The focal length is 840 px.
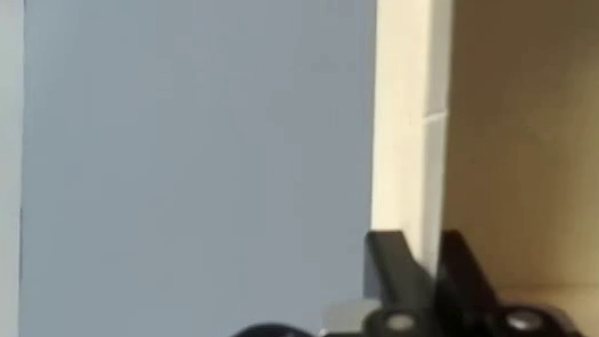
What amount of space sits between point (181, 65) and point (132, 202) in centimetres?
18.4

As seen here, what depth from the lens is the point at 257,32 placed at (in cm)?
89.0

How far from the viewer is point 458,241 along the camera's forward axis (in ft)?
0.517

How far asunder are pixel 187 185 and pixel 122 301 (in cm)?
18.9

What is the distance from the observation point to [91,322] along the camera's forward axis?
1.085m

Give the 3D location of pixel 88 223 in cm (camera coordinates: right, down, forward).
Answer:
(-29.5, 7.7, 115.5)

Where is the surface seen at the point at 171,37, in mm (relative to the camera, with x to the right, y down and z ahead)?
(-164, -167, 1059)

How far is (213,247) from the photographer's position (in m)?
0.869

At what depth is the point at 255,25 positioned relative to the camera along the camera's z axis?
89.6 centimetres

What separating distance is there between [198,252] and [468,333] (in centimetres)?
77.5

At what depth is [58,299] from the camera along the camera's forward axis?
1202 millimetres

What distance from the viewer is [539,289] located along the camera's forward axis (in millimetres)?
267

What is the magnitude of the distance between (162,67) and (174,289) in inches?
11.85

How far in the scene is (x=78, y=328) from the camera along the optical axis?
1.118 meters

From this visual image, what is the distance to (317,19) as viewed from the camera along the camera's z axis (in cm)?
81.2

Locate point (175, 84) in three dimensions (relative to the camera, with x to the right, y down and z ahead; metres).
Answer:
(-0.152, -0.102, 1.018)
